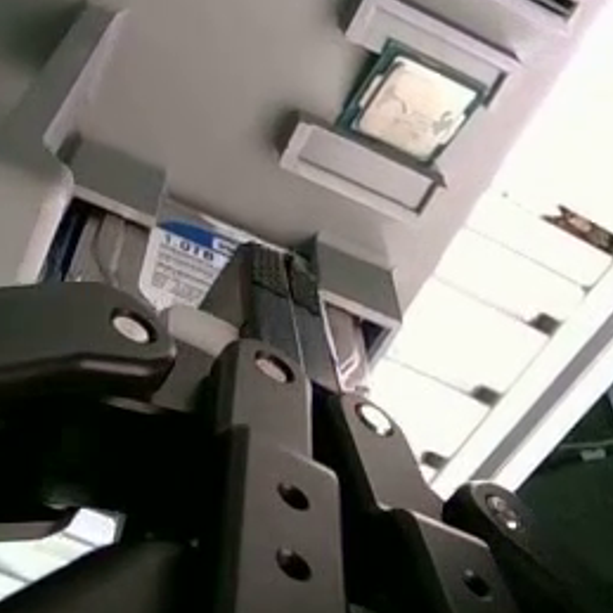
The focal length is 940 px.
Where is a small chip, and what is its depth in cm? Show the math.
Position in the image: (415, 105)
Opposite edges: (368, 88), (459, 129)
Apparent size = sqrt((459 - 368)^2 + (129 - 88)^2) = 100 px
True size ≈ 3.4 cm
Depth = focal length * true size / apparent size = 940 * 3.4 / 100 = 32.0 cm
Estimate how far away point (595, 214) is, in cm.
34.6
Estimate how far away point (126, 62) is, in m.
0.317
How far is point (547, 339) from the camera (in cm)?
37.8
